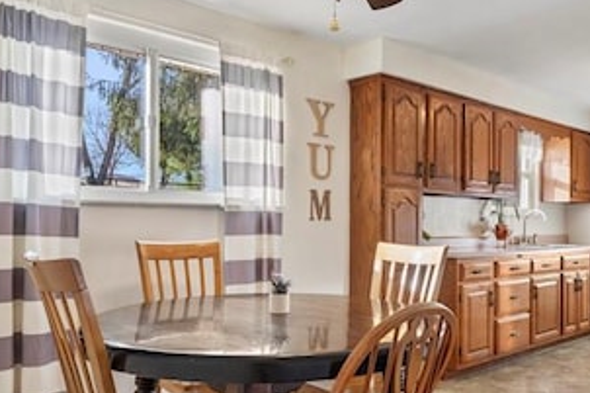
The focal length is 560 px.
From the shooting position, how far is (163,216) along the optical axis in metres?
3.14

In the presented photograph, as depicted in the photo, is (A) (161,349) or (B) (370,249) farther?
(B) (370,249)

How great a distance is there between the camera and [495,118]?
15.4 feet

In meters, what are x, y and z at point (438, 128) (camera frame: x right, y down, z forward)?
(1.12, -0.52, 4.21)

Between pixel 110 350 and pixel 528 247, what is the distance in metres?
4.20

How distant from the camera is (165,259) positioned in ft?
8.93

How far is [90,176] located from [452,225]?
314 centimetres

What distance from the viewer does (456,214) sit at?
4.95 metres

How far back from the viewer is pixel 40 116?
2.72 meters

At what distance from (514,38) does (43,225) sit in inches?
121

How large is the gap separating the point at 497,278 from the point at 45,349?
9.93 feet

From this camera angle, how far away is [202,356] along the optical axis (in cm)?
144

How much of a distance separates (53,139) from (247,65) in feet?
3.92

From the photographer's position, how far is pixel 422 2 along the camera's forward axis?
3.16 m

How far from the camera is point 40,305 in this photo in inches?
104

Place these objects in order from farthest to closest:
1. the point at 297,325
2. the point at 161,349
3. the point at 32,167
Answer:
the point at 32,167
the point at 297,325
the point at 161,349

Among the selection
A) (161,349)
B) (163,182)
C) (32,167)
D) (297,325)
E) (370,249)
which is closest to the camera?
(161,349)

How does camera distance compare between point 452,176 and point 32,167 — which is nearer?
point 32,167

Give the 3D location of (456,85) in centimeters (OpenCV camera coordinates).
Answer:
(129, -88, 434)

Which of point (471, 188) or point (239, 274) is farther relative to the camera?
point (471, 188)

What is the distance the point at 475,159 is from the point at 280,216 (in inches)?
76.2

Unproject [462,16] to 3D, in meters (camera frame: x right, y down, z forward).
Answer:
(1.03, -1.09, 3.34)

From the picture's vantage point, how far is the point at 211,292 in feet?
10.0
